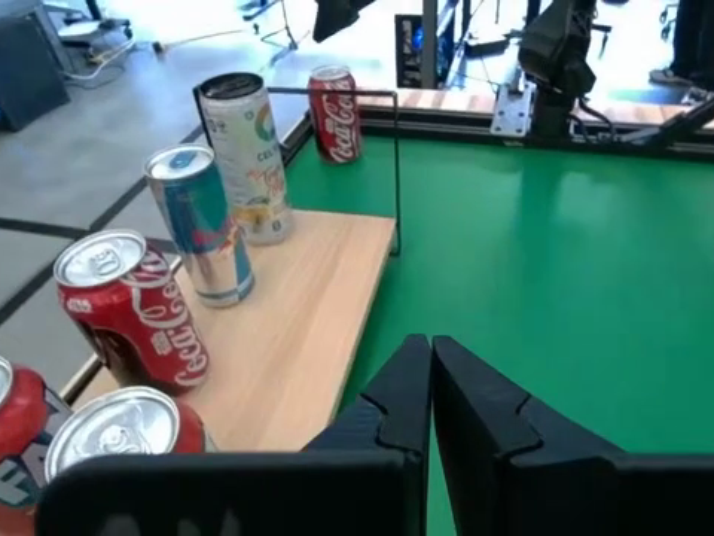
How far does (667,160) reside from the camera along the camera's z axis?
651 millimetres

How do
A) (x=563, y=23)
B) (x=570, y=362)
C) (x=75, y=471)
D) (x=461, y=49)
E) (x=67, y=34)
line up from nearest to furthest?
(x=75, y=471) → (x=570, y=362) → (x=563, y=23) → (x=461, y=49) → (x=67, y=34)

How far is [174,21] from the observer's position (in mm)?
4090

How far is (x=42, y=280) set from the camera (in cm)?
186.0

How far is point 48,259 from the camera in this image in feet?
6.42

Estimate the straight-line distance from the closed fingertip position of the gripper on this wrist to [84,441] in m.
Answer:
0.17

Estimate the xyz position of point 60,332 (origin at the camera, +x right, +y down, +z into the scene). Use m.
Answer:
(-0.981, 0.215, 1.639)

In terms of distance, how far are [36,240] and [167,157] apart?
6.805 ft

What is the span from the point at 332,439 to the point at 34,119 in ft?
12.34

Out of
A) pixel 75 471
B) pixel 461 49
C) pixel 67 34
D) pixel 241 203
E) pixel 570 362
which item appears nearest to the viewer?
pixel 75 471

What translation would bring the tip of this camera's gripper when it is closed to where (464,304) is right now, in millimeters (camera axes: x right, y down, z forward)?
(92, 16, 370)

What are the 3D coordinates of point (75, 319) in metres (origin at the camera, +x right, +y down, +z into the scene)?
(-0.172, 0.032, 0.302)

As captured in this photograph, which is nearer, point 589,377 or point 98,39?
point 589,377

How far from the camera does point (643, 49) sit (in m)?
2.91

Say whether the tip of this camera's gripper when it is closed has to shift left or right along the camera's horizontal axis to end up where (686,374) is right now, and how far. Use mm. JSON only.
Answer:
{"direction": "right", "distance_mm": 264}

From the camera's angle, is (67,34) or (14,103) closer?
(14,103)

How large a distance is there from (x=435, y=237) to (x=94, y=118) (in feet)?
10.35

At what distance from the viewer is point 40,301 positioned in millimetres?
1768

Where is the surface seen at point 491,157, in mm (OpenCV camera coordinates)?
(198, -162, 698)

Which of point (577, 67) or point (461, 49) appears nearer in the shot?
point (577, 67)

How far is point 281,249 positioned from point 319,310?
100mm

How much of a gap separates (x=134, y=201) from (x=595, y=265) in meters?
2.18

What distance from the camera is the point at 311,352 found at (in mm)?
388

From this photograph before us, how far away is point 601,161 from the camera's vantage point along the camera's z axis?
2.171ft

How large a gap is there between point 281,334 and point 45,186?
2.54 metres

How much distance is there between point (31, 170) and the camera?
258.9cm

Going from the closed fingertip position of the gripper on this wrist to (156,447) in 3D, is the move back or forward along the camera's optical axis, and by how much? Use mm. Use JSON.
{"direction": "forward", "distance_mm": 97}
